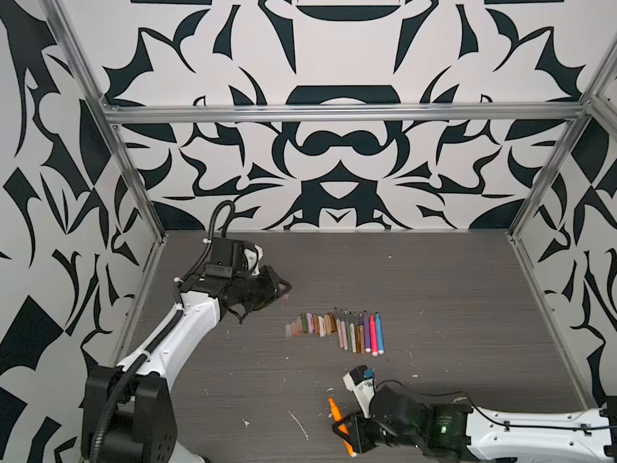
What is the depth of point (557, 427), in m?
0.49
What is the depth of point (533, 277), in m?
1.18
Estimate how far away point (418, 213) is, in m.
1.22
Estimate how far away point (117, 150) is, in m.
1.01
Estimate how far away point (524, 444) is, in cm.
50.8
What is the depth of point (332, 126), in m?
1.00
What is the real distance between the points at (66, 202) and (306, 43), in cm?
64.0
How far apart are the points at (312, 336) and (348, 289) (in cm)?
18.7
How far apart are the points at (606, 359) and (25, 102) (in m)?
1.37
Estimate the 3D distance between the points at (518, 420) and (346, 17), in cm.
82.5
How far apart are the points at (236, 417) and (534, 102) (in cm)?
107.0
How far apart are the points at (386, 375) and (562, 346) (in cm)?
49.9
